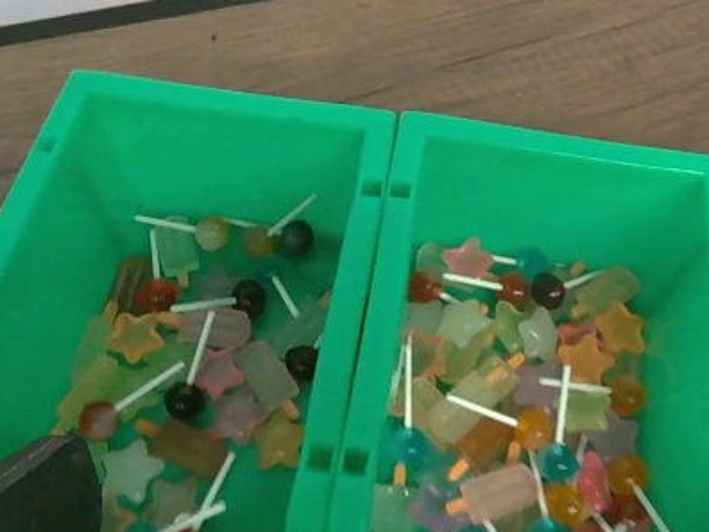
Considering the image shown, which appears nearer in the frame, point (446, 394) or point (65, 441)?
point (65, 441)

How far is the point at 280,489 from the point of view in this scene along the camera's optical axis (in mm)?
264

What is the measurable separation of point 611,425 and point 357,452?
0.120 m

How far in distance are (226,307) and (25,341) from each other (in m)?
0.075

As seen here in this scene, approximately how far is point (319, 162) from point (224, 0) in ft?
0.634

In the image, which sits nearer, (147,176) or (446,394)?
(446,394)

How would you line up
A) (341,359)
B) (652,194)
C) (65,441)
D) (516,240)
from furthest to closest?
1. (516,240)
2. (652,194)
3. (341,359)
4. (65,441)

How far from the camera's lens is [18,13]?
398 mm

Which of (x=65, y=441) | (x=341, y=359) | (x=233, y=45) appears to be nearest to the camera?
(x=65, y=441)

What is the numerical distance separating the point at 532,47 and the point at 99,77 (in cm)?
22.9

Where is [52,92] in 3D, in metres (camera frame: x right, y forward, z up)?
(-0.151, 0.359, 0.087)

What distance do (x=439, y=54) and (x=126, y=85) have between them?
0.585 ft

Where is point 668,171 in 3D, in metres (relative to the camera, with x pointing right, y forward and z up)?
(0.111, 0.236, 0.033)

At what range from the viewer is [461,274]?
0.288 meters

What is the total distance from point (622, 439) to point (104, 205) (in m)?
0.219

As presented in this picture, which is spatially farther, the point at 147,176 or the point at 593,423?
the point at 147,176

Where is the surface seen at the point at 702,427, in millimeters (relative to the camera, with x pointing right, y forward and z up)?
(111, 217, -51)

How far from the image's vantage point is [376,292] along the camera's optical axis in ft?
0.707

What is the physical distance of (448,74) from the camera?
364mm

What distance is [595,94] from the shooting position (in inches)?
14.04

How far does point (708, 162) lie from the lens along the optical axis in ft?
0.782

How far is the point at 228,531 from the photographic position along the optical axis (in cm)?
25.8

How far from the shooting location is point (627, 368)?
274mm
